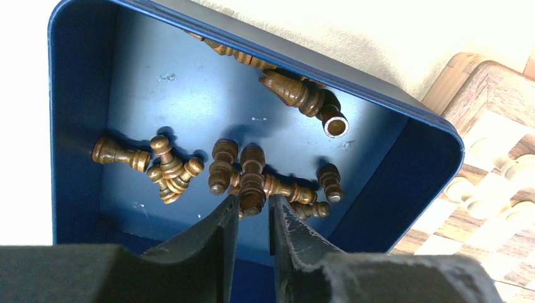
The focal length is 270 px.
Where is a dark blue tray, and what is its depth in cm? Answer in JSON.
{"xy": [142, 82], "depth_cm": 15.9}
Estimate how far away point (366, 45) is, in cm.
15.5
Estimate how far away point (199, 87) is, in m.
0.162
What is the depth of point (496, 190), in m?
0.180
